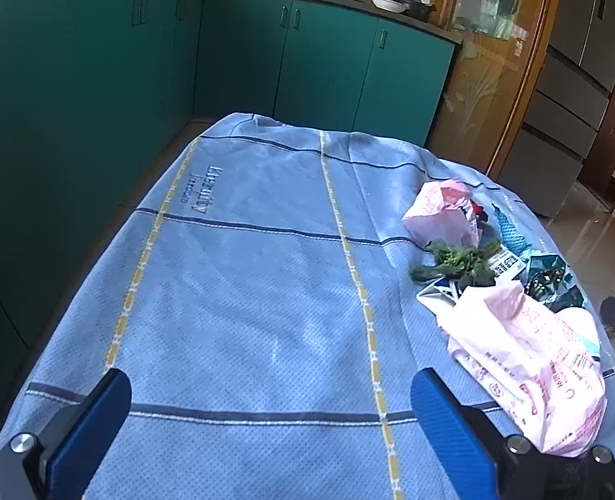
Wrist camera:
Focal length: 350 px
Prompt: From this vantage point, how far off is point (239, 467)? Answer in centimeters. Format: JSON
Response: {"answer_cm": 14.0}

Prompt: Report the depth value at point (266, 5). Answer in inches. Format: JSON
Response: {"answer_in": 53.0}

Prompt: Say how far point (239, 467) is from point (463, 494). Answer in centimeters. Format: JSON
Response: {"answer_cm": 11.2}

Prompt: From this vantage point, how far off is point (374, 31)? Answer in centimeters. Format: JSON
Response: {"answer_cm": 143.7}

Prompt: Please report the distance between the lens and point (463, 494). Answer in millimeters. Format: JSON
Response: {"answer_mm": 67}

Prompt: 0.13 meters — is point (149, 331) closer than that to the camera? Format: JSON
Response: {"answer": false}

